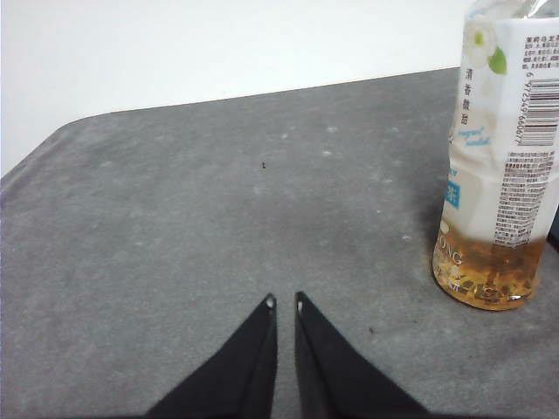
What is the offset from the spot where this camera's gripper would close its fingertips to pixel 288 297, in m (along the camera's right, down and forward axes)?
(0.001, 0.036, 0.173)

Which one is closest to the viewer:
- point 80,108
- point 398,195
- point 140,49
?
point 398,195

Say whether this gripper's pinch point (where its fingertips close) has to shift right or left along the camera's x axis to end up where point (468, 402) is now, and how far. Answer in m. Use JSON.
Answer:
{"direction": "right", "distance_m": 0.098}

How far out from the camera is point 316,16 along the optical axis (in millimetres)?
638

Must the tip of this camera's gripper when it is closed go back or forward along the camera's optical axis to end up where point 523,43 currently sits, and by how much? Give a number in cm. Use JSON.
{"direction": "forward", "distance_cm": 5.8}

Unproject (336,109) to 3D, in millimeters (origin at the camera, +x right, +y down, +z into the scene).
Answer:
(77, -153, 605)

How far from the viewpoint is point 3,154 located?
72.7 cm

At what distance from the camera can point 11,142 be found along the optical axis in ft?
2.36

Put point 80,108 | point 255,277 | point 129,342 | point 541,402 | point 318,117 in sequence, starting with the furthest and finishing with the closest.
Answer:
point 80,108
point 318,117
point 255,277
point 129,342
point 541,402

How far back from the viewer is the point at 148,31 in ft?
2.09

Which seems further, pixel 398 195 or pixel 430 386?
pixel 398 195

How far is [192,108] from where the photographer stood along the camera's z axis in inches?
27.36

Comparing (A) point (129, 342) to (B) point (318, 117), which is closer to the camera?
(A) point (129, 342)

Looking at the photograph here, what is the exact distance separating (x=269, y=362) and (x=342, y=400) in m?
0.03

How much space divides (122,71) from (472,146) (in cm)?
61.8

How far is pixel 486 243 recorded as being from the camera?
0.25 meters

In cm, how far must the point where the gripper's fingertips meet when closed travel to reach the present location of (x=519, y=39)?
16.0

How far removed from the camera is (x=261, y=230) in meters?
0.37

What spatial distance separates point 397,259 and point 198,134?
0.38 m

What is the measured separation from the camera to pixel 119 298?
1.039ft

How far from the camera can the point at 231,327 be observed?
280 mm

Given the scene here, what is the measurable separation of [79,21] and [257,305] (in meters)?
0.58

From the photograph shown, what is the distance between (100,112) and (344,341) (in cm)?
72.9

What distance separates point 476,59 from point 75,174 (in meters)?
0.49

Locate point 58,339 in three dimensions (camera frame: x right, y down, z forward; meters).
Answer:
(-0.166, 0.094, 0.290)

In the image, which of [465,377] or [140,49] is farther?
[140,49]

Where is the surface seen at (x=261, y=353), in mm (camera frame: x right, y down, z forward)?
(-5, 32, 88)
